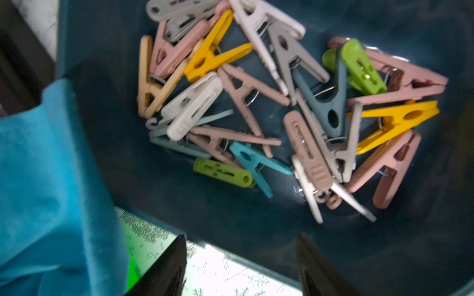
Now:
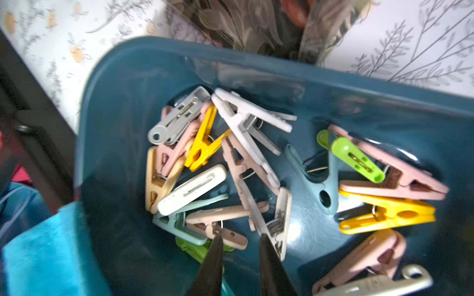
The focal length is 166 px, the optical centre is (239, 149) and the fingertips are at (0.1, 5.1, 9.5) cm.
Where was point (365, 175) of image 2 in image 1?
[370, 89]
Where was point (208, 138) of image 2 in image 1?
[216, 50]
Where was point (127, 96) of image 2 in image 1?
out of view
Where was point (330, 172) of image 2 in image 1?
[339, 86]
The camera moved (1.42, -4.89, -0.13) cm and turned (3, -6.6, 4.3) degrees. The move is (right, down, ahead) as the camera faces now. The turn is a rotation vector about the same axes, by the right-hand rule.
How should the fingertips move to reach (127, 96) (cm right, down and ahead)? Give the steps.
In image 1: out of view, so can't triangulate
Depth ~ 11.7 cm
Right of the camera ~ -7.9 cm
Down from the camera ~ -3.5 cm
From the fingertips = (right, down, depth) - fingertips = (-7.9, -3.5, 11.7) - (0.1, 5.1, 9.5) = (-8.0, -8.6, 2.2) cm
Is that point where the fingertips would close? no
